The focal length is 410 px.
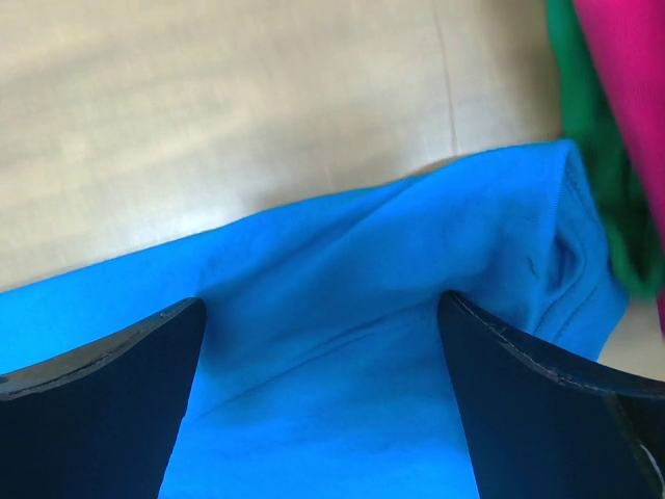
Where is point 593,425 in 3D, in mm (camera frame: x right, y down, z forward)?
(39, 26, 61)

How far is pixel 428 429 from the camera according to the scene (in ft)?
0.503

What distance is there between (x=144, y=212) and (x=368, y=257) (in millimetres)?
88

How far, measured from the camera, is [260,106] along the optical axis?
147 mm

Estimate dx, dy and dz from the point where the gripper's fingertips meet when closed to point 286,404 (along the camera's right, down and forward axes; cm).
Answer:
(-1.3, 3.8, 0.6)

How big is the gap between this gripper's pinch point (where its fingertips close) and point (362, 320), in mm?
16

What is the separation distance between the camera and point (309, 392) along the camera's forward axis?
0.506ft

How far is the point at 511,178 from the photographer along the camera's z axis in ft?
0.450

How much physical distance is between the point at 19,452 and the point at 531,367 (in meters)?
0.090

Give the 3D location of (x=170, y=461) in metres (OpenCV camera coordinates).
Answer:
(-0.065, 0.083, 0.161)

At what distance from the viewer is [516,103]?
0.139 metres

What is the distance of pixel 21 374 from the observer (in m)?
0.080

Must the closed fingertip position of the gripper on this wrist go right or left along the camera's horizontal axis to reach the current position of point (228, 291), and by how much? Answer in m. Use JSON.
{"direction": "left", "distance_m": 0.034}

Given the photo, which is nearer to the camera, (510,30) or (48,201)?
(510,30)

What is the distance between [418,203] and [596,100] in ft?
0.206

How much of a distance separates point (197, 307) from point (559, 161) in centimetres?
13.0

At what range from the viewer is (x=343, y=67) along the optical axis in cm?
14.2

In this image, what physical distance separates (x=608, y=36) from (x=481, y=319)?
0.255ft

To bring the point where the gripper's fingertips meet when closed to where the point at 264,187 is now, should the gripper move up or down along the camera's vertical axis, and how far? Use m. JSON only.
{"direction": "up", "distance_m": 0.043}

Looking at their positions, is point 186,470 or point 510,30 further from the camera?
point 186,470

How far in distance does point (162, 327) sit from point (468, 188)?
10.6 cm

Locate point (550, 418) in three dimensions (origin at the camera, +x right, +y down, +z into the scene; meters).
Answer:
(0.039, 0.030, 0.073)

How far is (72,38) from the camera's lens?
0.493 ft

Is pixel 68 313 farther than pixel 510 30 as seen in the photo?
Yes

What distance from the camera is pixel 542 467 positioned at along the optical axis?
76 mm
